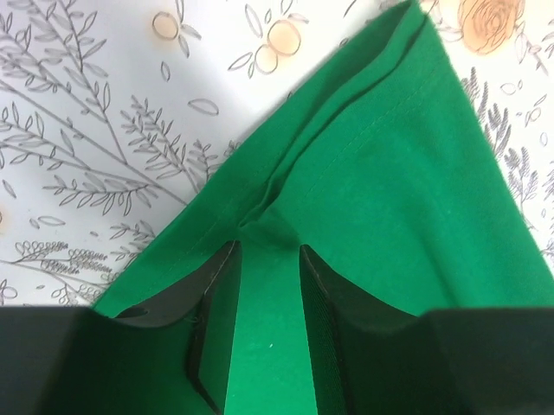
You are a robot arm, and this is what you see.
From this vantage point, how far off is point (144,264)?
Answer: About 0.148 meters
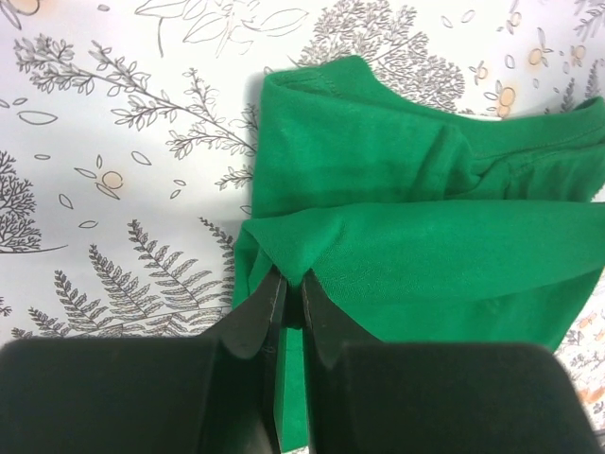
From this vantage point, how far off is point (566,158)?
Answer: About 0.209 meters
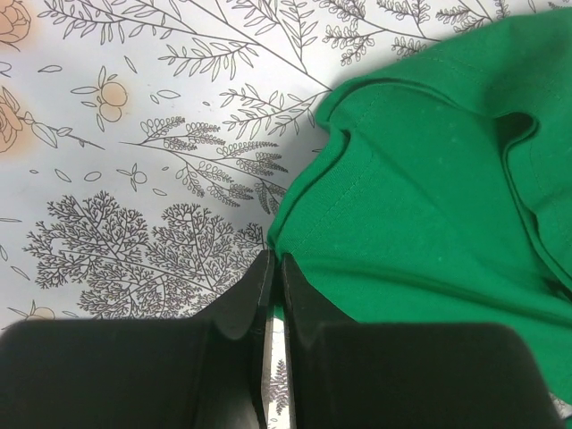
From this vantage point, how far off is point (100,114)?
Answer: About 0.147 meters
